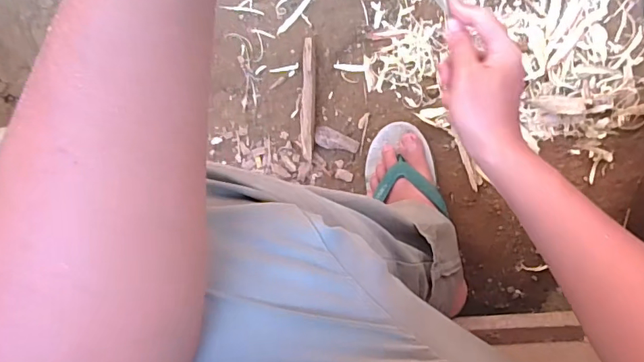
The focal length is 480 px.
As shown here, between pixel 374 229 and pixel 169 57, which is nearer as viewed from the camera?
pixel 169 57

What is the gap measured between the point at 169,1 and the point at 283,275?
0.15 metres

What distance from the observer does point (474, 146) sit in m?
0.39

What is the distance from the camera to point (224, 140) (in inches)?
29.95

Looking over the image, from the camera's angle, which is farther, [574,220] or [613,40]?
[613,40]

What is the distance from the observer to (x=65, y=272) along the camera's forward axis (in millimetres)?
188

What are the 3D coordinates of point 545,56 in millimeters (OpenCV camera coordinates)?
(267, -149, 538)

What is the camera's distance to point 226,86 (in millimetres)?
753

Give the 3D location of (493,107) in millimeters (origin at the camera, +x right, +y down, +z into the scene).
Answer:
(143, -61, 381)

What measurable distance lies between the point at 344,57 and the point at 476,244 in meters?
0.32

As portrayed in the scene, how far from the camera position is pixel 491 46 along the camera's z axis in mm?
392

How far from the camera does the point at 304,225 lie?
0.957ft

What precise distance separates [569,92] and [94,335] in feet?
1.81

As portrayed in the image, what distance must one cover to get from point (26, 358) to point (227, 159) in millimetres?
588

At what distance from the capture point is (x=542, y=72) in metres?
0.54

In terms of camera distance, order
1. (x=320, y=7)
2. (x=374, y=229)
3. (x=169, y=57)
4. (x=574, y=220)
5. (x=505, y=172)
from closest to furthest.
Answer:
(x=169, y=57) → (x=574, y=220) → (x=505, y=172) → (x=374, y=229) → (x=320, y=7)

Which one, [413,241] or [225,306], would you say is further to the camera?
[413,241]

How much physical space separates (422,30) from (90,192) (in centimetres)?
51.6

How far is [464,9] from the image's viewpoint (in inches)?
16.08

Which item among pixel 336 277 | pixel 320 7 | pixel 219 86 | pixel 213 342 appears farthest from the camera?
pixel 219 86

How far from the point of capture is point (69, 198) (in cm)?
18.6

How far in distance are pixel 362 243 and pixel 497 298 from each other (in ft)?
1.32

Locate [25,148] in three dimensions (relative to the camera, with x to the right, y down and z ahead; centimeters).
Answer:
(-10.3, -1.1, 18.8)
